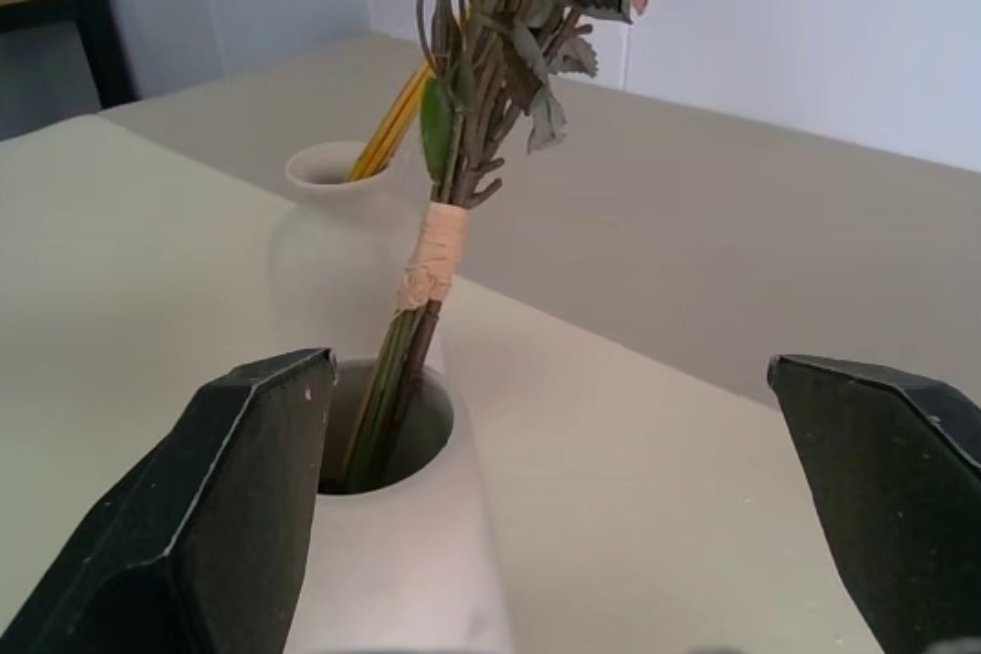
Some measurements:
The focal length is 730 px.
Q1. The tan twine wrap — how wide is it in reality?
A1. 1.1 cm.

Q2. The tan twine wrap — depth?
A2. 18.8 cm.

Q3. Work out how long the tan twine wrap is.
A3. 2.9 cm.

